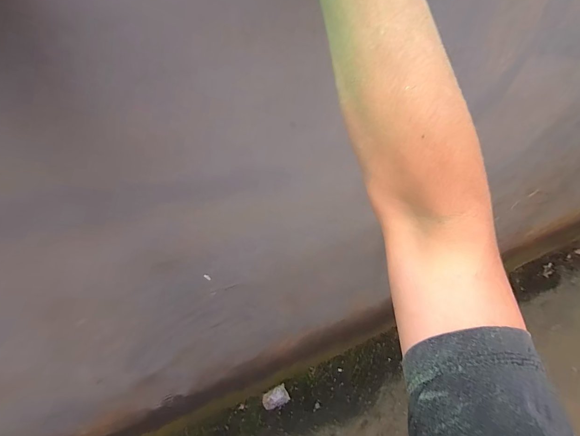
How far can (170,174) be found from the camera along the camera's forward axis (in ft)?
1.12

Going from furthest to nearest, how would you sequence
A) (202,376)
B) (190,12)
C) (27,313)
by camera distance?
(202,376), (27,313), (190,12)

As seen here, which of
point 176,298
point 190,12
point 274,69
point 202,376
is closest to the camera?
point 190,12

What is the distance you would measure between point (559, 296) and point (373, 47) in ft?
6.64

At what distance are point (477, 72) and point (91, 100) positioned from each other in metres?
0.48

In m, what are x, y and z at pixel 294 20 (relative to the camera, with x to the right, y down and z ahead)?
(0.005, -0.195, 0.277)

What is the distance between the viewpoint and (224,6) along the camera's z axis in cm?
24.8

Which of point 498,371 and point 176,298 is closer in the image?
point 498,371

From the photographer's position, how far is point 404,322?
7.26 inches

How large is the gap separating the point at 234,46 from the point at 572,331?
1.96m

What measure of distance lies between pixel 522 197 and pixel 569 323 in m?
1.08

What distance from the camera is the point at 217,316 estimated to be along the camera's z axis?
2.202 ft

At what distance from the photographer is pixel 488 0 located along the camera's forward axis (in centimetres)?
33.0

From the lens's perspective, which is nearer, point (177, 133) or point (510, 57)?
point (177, 133)

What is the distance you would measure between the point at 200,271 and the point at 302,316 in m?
0.46

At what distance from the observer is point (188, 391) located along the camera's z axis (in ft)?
3.16

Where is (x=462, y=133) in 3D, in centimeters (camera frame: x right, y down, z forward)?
(10.0, -4.9, 16.5)

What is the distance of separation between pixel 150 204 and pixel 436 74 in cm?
33.0

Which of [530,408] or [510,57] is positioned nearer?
[530,408]

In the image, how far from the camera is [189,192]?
1.217ft

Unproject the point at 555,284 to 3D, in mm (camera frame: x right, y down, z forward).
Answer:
(1457, 362, 1587)

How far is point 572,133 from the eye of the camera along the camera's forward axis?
2.299ft

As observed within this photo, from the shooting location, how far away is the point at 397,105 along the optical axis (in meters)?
0.17
